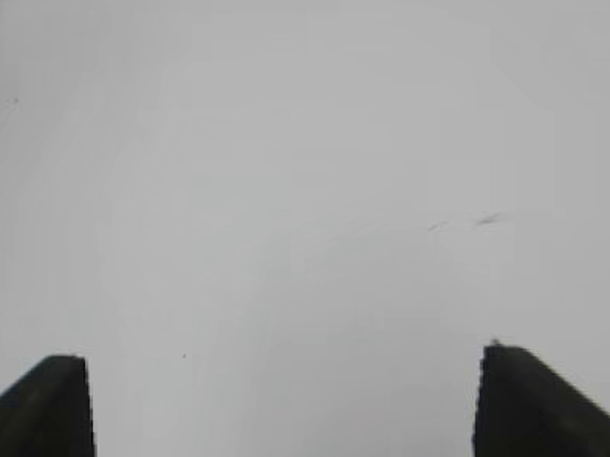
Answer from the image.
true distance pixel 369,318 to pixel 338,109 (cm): 13.1
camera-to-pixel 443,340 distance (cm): 33.1
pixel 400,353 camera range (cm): 32.8
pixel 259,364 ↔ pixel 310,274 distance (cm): 5.1
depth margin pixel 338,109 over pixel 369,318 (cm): 7.7
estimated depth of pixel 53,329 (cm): 34.4
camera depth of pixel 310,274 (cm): 35.5
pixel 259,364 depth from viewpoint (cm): 32.9
